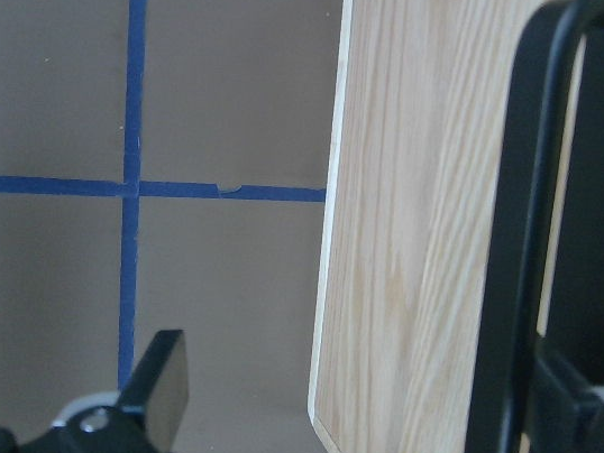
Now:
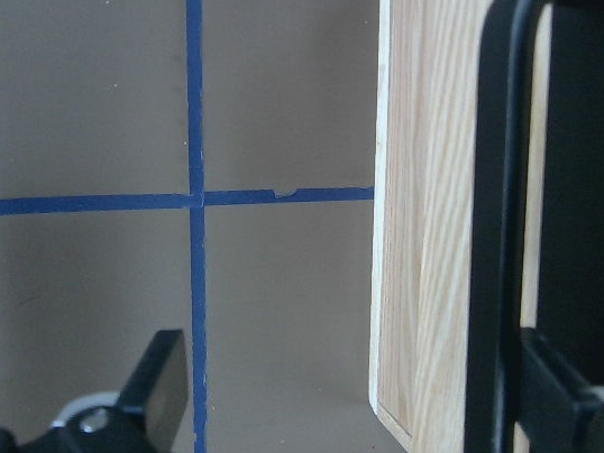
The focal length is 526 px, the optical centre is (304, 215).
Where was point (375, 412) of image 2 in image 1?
[312, 423]
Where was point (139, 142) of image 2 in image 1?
[71, 123]
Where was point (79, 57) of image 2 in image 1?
[7, 27]
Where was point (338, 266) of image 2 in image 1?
[282, 269]
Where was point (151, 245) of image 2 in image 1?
[78, 233]
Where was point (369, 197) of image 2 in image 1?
[319, 200]
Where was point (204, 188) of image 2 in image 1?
[140, 178]
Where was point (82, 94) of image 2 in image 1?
[9, 67]
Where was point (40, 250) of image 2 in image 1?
out of view
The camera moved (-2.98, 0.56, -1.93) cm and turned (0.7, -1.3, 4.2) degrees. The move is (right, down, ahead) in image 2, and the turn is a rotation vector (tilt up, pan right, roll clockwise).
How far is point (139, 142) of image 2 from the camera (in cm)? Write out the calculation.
Match in image 1: (71, 123)
Lens distortion: small
Corrected for the turn = (71, 123) rotated by (-0.7, 1.3, -4.2) degrees = (80, 147)
Parallax in x = 80 - 139 = -59 px
Pixels from centre = 80 - 304 = -224 px
Depth = (focal length * move right - pixels from centre * move ahead) / parallax = (526 * (-2.98) - (-224) * (-1.93)) / (-59) = (-1567.48 - 432.32) / (-59) = -1999.8 / (-59) = 33.9 cm
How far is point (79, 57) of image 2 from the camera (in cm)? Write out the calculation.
Match in image 1: (7, 27)
Lens distortion: small
Corrected for the turn = (7, 27) rotated by (-0.7, 1.3, -4.2) degrees = (11, 58)
Parallax in x = 11 - 79 = -68 px
Pixels from centre = 11 - 304 = -293 px
Depth = (focal length * move right - pixels from centre * move ahead) / parallax = (526 * (-2.98) - (-293) * (-1.93)) / (-68) = (-1567.48 - 565.49) / (-68) = -2132.97 / (-68) = 31.4 cm
